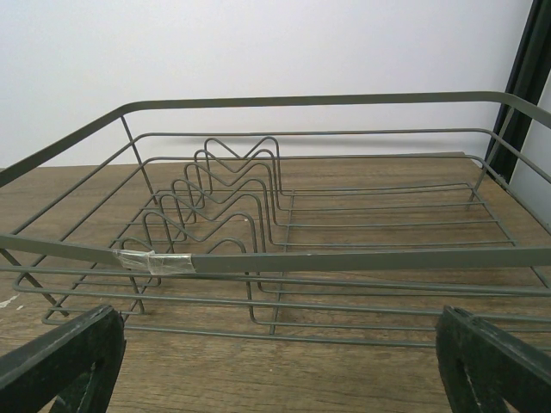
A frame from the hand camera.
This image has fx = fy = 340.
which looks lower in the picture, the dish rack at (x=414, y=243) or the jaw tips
the jaw tips
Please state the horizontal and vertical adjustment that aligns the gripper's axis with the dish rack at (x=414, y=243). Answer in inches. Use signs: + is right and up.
(5.1, -3.8)
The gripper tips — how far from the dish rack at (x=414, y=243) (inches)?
10.3
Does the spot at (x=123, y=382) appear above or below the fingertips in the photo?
below
